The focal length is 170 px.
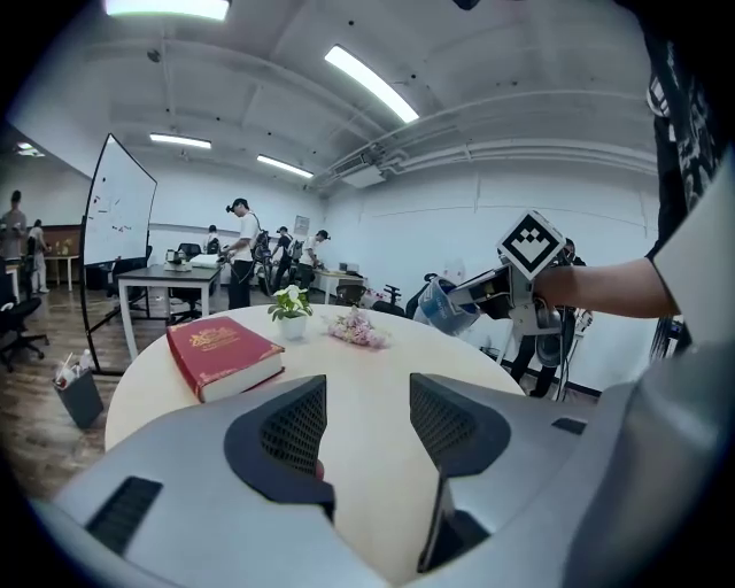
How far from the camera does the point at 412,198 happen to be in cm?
314.2

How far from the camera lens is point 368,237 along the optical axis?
3.997 metres

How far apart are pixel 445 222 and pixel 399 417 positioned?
3103 mm

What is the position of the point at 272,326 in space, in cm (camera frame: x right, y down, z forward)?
(-31.5, 11.0, 53.5)

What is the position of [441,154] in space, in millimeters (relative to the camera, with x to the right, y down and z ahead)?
(1162, -2174, 2151)

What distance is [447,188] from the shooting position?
264.3cm

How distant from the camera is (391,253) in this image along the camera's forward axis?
3.500 metres

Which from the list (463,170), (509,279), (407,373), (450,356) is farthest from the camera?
(463,170)

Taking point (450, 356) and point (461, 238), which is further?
point (461, 238)

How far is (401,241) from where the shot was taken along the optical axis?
3324 mm

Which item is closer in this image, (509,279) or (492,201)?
(509,279)

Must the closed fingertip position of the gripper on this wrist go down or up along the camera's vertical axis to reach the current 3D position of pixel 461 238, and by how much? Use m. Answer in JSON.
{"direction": "up", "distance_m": 0.944}

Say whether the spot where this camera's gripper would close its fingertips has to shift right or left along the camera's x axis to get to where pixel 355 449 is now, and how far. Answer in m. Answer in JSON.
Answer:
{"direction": "left", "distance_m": 0.023}

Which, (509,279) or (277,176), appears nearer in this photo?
(509,279)

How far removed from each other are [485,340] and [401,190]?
3266 millimetres

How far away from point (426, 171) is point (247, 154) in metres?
4.127

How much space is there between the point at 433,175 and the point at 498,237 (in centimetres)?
173.1

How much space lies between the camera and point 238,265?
179.7 cm

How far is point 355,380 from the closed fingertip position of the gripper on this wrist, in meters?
0.269

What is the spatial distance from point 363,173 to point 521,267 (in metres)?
4.026

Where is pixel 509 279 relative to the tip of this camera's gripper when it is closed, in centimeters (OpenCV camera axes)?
(17.8, -7.2, 7.9)

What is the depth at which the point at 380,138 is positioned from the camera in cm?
224.9

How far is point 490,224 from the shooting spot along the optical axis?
7.133 ft

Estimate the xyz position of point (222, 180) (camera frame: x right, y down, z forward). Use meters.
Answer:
(-3.553, -2.786, 3.078)

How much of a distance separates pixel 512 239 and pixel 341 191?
568.3cm

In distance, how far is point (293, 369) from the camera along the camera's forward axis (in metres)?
0.343

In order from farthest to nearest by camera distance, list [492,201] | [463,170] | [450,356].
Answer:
[463,170], [492,201], [450,356]
